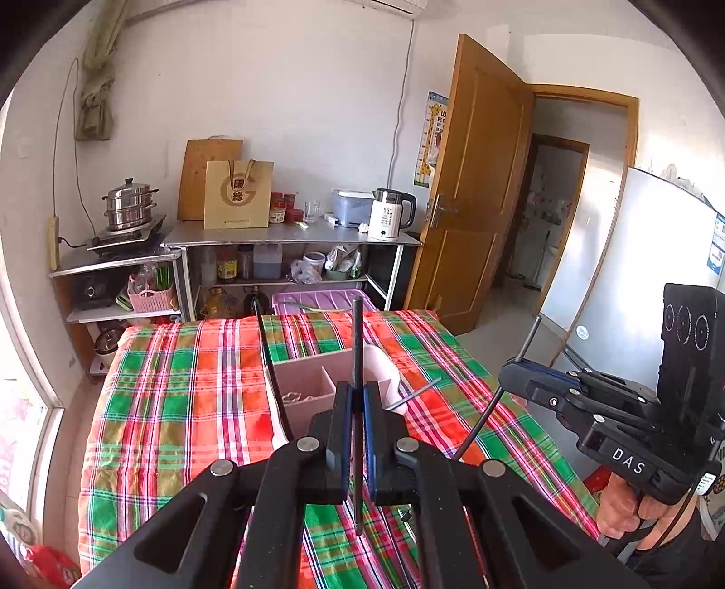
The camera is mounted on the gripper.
> Estimate the camera's range to point 248,280. Report lengths in metres.
Roughly 1.4 m.
> Can you tell how far point 375,108 is from the camera, in metres?
Roughly 1.3 m.
> Now determine: the dark chopstick at pixel 357,354 or point 577,281, which is farther from the camera?
Point 577,281.
> Is point 274,430 at a shallower depth than point 548,325? (Y/N)
Y.
> Can you tell how far point 254,354 is from the camera, in metres?
Roughly 0.5 m.
